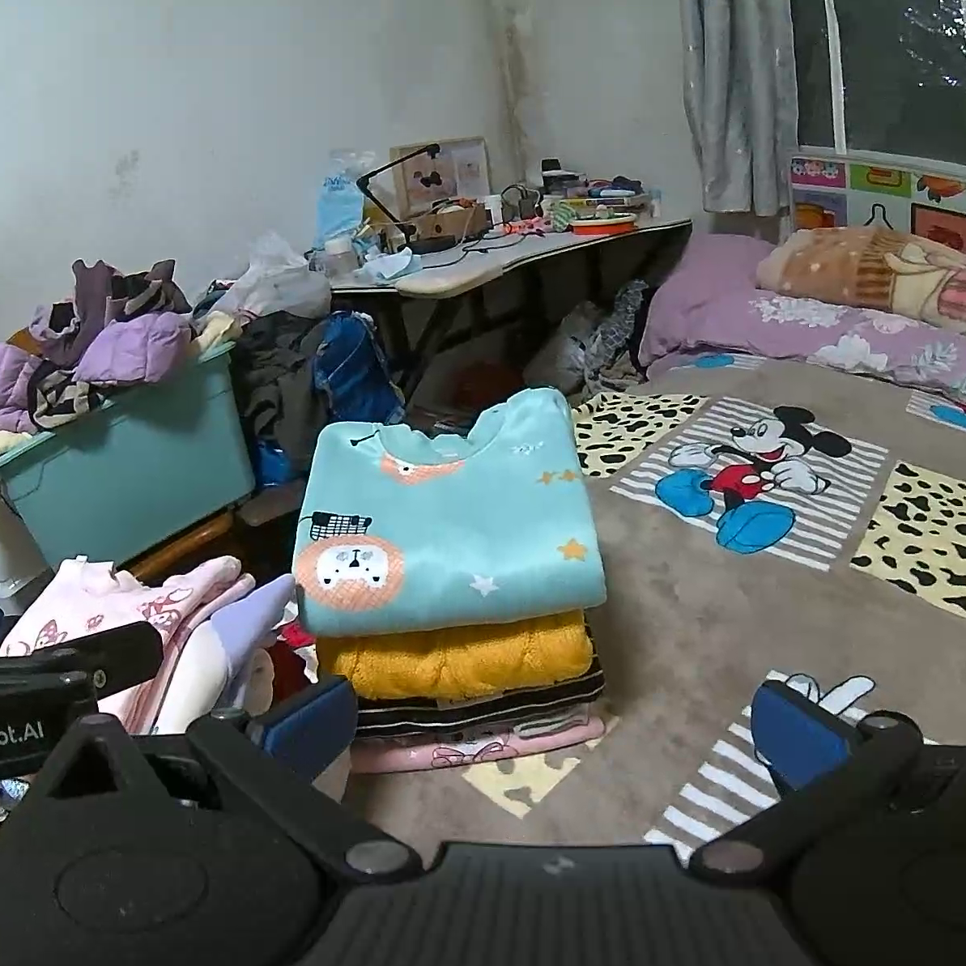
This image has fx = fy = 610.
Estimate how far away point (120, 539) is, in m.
0.866
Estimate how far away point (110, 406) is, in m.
0.737
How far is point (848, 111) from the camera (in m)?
1.111
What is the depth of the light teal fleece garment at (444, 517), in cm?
41.1
